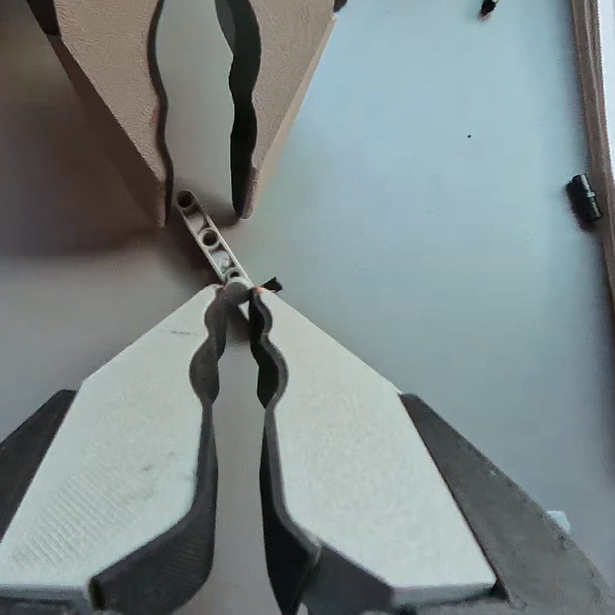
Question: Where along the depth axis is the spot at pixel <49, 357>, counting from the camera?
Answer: 17 cm

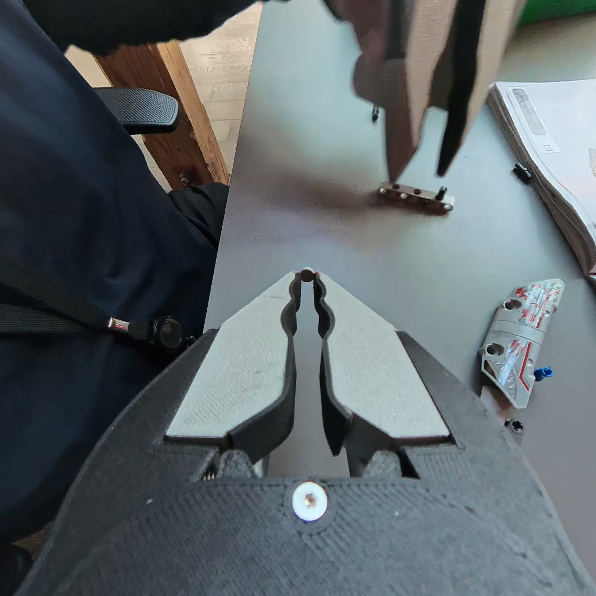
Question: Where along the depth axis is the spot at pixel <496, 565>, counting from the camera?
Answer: 4 cm

